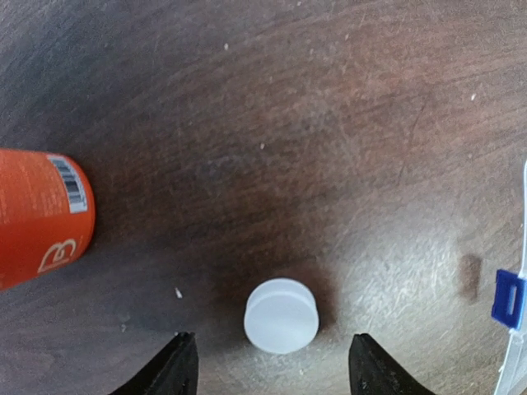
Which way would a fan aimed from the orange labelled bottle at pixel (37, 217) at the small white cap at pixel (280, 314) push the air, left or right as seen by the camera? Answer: right
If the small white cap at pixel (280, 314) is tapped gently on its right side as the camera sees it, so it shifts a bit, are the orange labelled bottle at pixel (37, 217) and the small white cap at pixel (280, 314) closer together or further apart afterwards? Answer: closer together
